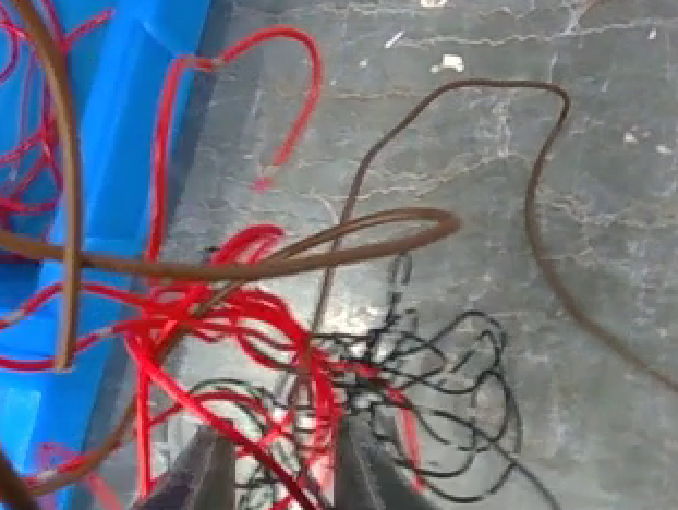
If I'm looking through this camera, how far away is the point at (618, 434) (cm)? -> 26.6 centimetres, roughly.
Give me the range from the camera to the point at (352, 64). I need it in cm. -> Estimated at 31.2 centimetres.
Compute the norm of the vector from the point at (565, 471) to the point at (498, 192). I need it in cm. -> Roughly 9.3 centimetres in a straight line.
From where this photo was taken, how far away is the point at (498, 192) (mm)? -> It's about 288 millimetres away.
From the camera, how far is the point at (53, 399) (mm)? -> Around 282 millimetres.
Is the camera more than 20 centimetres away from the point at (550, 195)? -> Yes.
